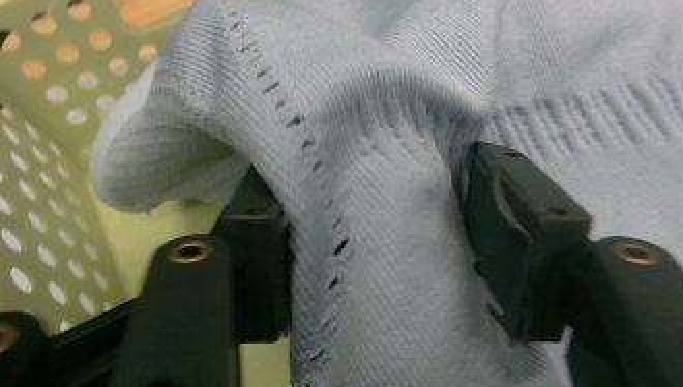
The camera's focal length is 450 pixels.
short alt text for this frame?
Gripper holding pale blue knit fabric
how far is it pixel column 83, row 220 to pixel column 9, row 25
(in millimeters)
Somewhere around 85 millimetres.
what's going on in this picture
Two black gripper fingers are on either side of a bunched pale blue knit garment, with a yellow-green perforated basket behind it.
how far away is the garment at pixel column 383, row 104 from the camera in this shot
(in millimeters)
The depth is 90 millimetres.
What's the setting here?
The fabric is in or over a pale yellow-green plastic basket with holes, with a bit of an orange-brown surface showing beyond it.
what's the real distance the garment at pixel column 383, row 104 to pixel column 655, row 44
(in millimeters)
The distance is about 85 millimetres.
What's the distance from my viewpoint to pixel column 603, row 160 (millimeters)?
Depth: 105 millimetres.
